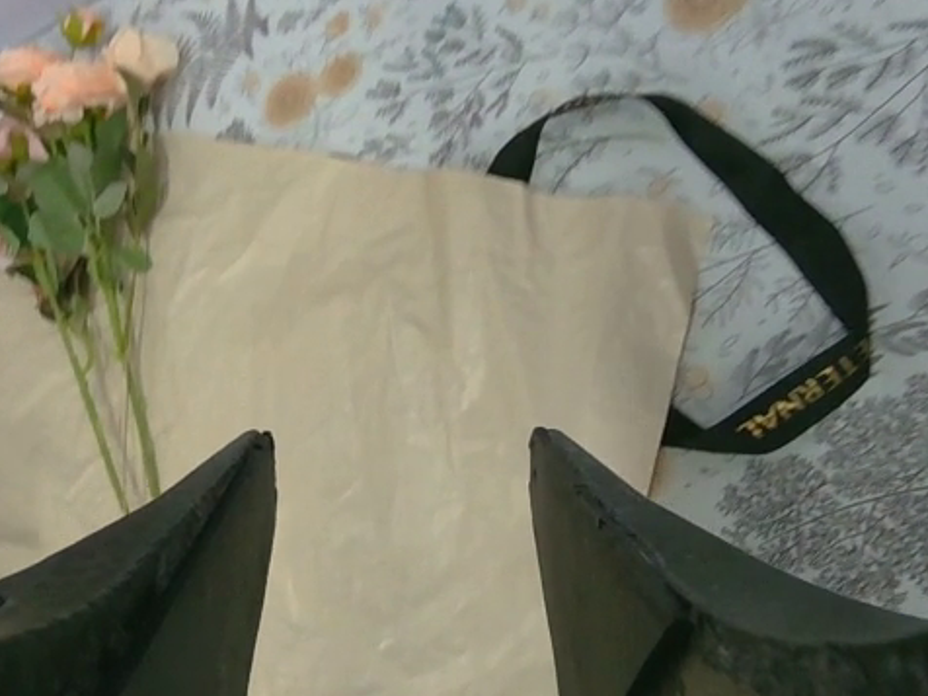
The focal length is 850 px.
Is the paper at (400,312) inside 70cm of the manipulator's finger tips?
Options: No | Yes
Yes
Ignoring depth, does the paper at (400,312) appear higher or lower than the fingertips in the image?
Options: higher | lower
higher
